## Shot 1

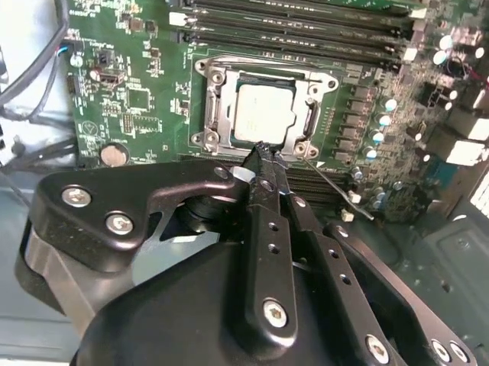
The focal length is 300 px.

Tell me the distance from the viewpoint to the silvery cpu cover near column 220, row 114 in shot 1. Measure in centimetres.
22.3 cm

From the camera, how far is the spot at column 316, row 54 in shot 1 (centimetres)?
20.6 cm

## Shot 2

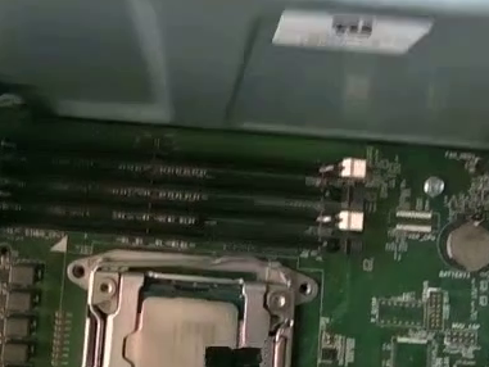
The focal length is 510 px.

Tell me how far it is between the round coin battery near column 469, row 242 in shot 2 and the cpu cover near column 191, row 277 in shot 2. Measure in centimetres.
11.4 cm

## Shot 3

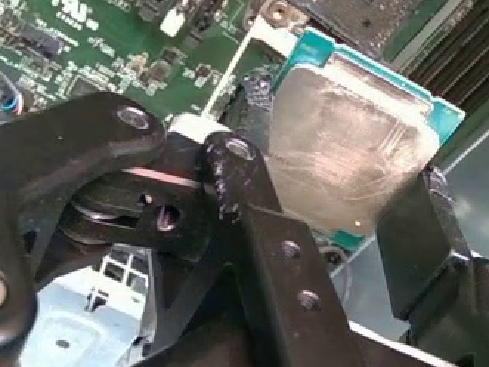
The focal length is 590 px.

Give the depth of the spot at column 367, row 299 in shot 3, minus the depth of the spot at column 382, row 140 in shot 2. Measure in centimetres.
8.1 cm

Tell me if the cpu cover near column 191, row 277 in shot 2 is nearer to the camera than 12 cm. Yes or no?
no

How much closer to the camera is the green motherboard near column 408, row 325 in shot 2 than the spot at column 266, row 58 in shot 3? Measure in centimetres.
4.7 cm

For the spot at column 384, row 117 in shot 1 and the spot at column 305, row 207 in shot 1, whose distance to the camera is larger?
the spot at column 384, row 117 in shot 1

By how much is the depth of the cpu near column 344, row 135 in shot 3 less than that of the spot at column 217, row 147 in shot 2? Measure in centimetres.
7.3 cm

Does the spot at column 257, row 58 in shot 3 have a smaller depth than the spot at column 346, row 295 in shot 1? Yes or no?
no

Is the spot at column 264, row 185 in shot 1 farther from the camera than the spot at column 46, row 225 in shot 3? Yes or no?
yes

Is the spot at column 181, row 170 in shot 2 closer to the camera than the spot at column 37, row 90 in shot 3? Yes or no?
yes

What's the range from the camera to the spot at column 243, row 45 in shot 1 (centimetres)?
20.3 cm

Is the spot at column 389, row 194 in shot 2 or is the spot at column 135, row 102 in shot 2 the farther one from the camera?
the spot at column 389, row 194 in shot 2

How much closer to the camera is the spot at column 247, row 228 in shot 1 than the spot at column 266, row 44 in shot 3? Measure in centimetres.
17.1 cm

